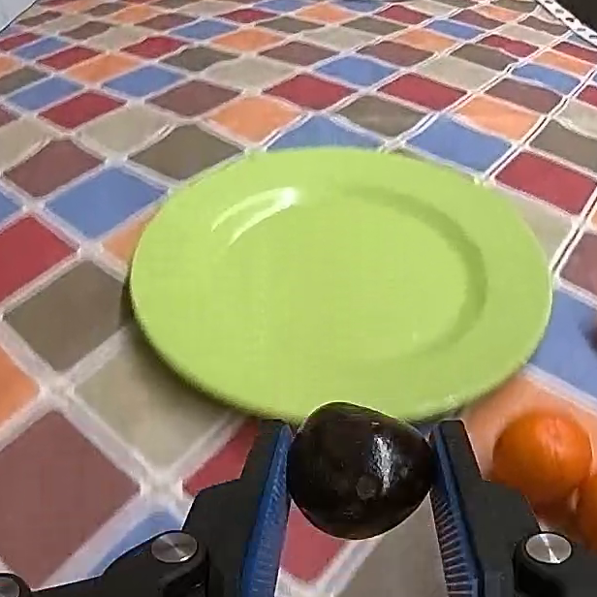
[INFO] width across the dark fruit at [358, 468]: 2.8 cm
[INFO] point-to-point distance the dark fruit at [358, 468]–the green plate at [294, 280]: 21.4 cm
